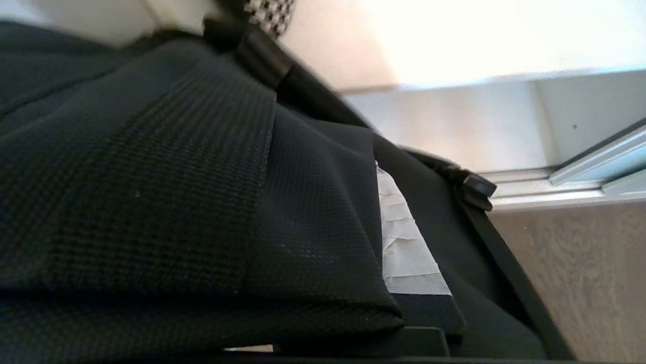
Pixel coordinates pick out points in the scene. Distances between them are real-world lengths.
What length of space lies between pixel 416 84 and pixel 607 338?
871 millimetres

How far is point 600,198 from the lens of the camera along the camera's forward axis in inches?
34.13

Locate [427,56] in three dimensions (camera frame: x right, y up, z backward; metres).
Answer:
(0.152, 0.191, -0.479)

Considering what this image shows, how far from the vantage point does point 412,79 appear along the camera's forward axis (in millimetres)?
468

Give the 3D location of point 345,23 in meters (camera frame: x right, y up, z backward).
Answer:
(0.035, 0.254, -0.507)

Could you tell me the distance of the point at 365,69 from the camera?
0.478 metres

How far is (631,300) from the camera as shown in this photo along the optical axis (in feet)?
2.799

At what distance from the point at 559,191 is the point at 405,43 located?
68.5cm

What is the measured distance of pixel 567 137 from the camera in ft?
2.878

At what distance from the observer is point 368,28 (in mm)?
502

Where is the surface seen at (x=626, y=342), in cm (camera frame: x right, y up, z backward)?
(76.2, -38.9, -82.5)

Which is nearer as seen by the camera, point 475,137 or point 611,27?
point 611,27

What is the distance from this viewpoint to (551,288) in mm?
872

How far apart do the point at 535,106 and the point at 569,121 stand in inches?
4.52

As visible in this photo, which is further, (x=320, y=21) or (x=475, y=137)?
(x=475, y=137)

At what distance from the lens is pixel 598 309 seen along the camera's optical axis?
2.789 ft

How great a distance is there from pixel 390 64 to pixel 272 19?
0.178m

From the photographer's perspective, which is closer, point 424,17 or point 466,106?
point 424,17

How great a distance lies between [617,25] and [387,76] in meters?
0.345

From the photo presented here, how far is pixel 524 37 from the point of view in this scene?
0.478m

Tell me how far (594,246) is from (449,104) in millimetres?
555
